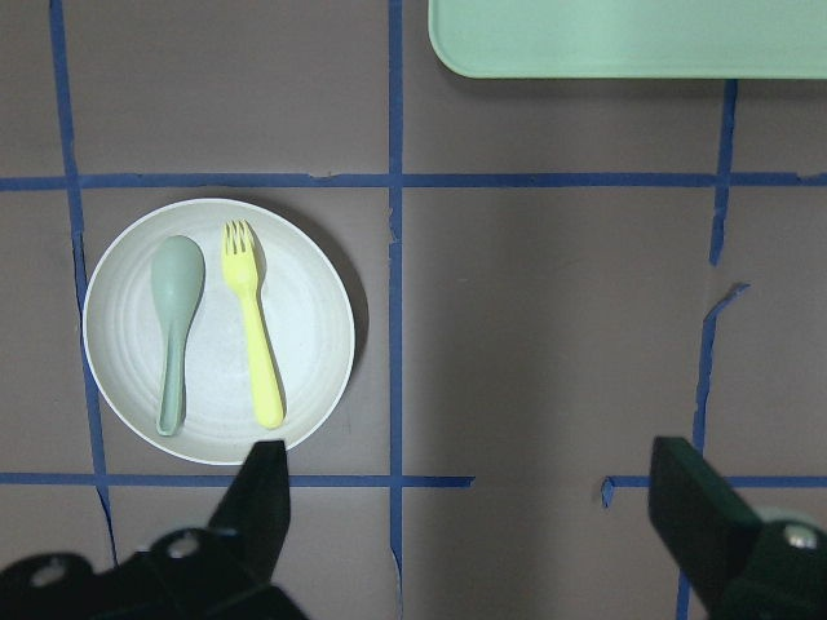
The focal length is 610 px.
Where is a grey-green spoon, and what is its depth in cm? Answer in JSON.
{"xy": [178, 258], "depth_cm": 44.2}
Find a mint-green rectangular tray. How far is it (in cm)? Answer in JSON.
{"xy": [481, 38], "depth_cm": 41.7}
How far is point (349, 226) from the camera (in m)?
0.446
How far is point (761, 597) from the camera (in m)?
0.079
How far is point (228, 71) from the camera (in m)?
0.425
